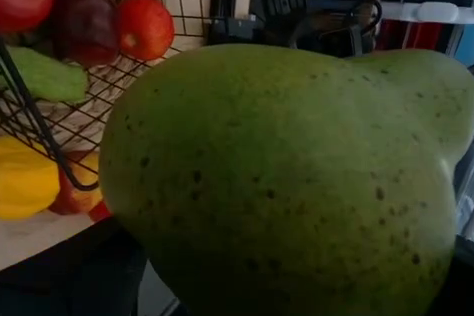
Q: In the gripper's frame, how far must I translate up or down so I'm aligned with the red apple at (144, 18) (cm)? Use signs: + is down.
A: -8.2
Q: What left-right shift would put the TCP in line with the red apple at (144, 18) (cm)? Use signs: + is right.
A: -10.9
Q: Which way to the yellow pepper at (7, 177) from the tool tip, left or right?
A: left
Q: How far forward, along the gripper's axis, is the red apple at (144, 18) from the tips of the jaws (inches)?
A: 12.3
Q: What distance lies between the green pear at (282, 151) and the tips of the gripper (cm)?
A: 5.3
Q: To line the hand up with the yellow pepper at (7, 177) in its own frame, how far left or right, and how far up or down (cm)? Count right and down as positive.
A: -20.6, 5.6
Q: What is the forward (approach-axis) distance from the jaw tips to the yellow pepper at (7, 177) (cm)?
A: 16.4
